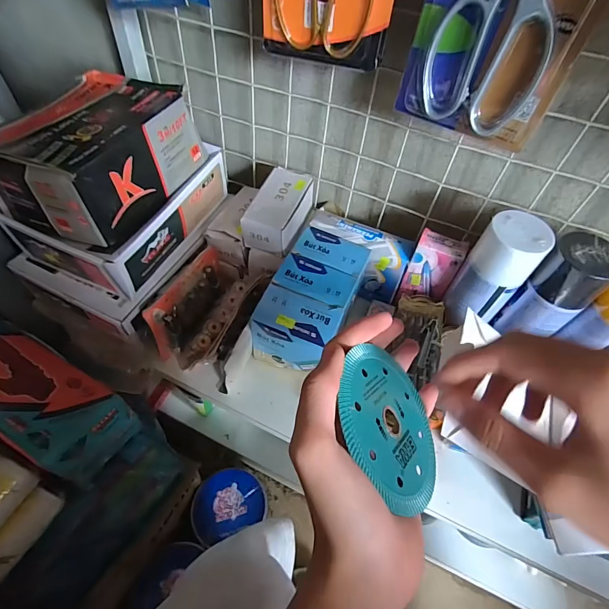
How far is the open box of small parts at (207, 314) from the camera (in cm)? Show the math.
Edge pixels: (234, 267), (161, 359)
Real span ≈ 15.3 cm
Apparent span = sqrt((234 - 161)^2 + (359 - 267)^2) = 117 px
Focal length ≈ 370 px
Depth = focal length * real span / apparent span = 370 * 15.3 / 117 = 48.4 cm
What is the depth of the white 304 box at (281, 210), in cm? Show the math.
Edge pixels: (300, 174), (255, 249)
Real span ≈ 11.7 cm
Apparent span = sqrt((300 - 255)^2 + (249 - 174)^2) = 87 px
Depth = focal length * real span / apparent span = 370 * 11.7 / 87 = 49.8 cm
